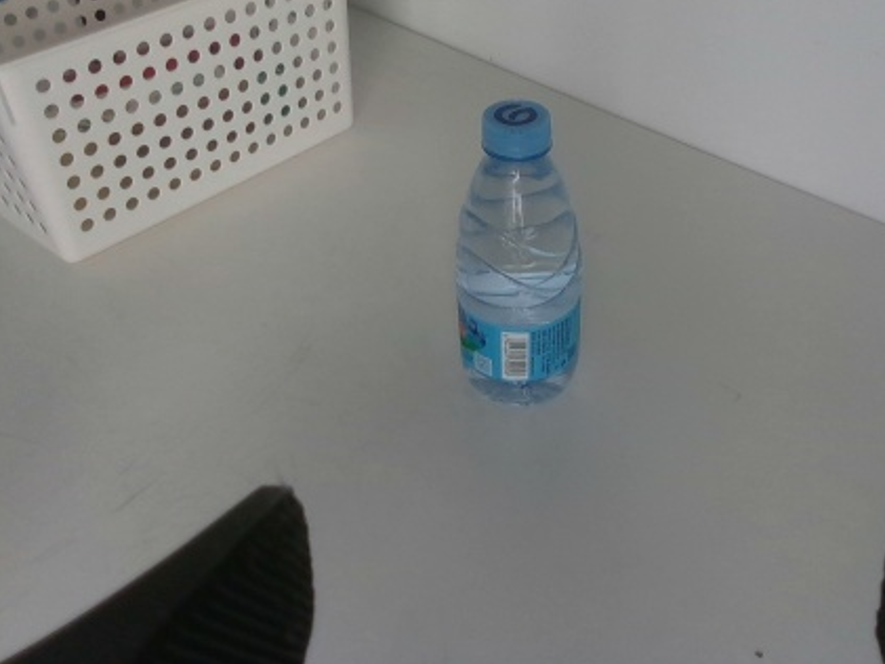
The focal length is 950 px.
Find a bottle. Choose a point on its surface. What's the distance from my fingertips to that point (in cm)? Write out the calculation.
Where the fingertips would meet: pixel (605, 548), depth ≈ 11.9 cm
Bottle: pixel (518, 253), depth ≈ 45.1 cm
Ahead = object depth - fingertip depth = 45.1 - 11.9 = 33.2 cm
Right of the fingertips ≈ -2.3 cm
Down from the fingertips ≈ -5.1 cm
Straight-line distance = √(ahead² + right² + down²) = √(33.2² + (-2.3)² + (-5.1)²) = 33.7 cm
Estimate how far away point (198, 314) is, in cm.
55.8
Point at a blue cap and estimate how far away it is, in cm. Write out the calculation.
Position in the image: (518, 120)
Edge pixels: (482, 131), (549, 131)
Apparent span = 549 - 482 = 67 px
Physical span ≈ 3.0 cm
Depth = focal length × physical span / apparent span = 950 × 3.0 / 67 = 42.5 cm
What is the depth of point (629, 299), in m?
0.594
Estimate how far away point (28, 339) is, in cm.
53.7
